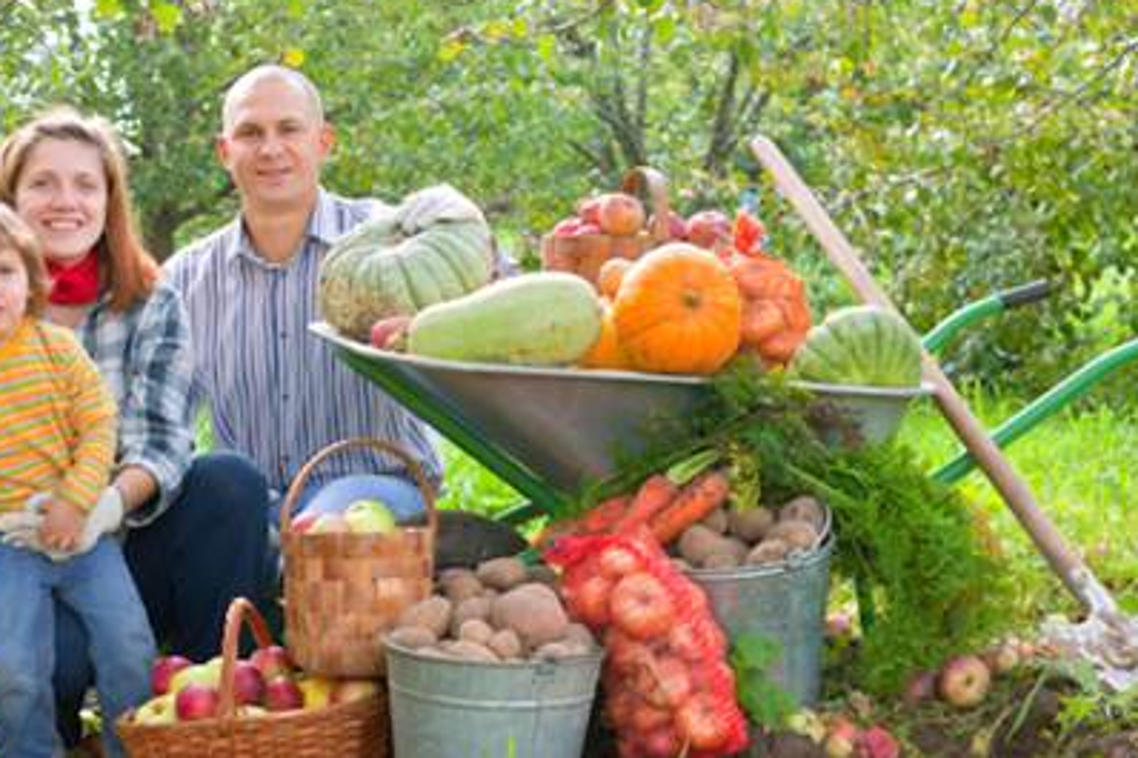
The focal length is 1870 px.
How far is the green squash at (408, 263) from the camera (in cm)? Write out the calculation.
Endpoints: (317, 300), (487, 222)
True size ~ 35.6 cm
Size in the image = sqrt((487 - 317)**2 + (300 - 222)**2) = 187 px
Depth = focal length * true size / size in the image = 1870 * 35.6 / 187 = 356.0 cm
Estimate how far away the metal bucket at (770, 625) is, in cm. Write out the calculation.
Endpoints: (812, 547), (812, 707)
True size ~ 27.6 cm
Size in the image = 707 - 547 = 160 px
Depth = focal length * true size / size in the image = 1870 * 27.6 / 160 = 322.6 cm
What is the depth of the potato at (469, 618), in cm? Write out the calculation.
Endpoints: (448, 624), (491, 624)
True size ~ 7.1 cm
Size in the image = 491 - 448 = 43 px
Depth = focal length * true size / size in the image = 1870 * 7.1 / 43 = 308.8 cm
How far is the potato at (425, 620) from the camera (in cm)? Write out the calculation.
Endpoints: (393, 629), (449, 629)
True size ~ 9.1 cm
Size in the image = 449 - 393 = 56 px
Depth = focal length * true size / size in the image = 1870 * 9.1 / 56 = 303.9 cm
